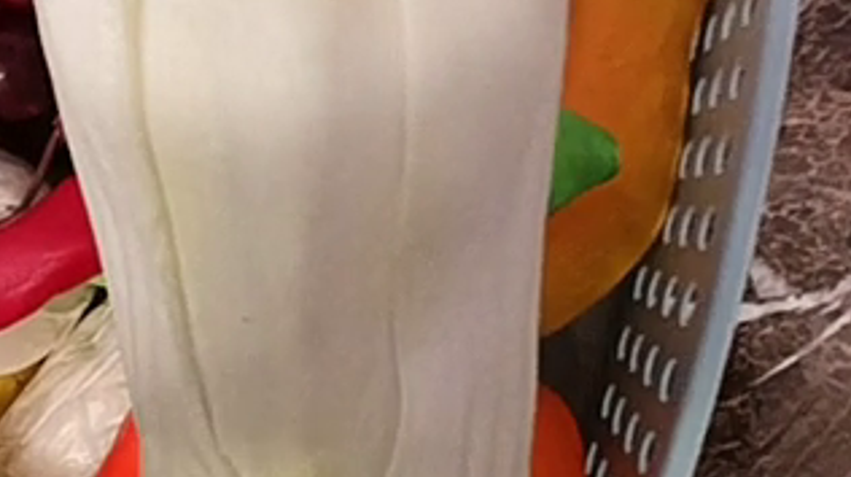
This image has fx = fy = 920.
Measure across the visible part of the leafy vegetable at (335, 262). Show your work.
True size ≈ 4.8 cm
Edges: (103, 262), (539, 262)
Size in the image = 539 - 103 = 436 px
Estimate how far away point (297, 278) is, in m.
0.089
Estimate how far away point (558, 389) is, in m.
0.226
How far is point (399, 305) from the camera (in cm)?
9.3
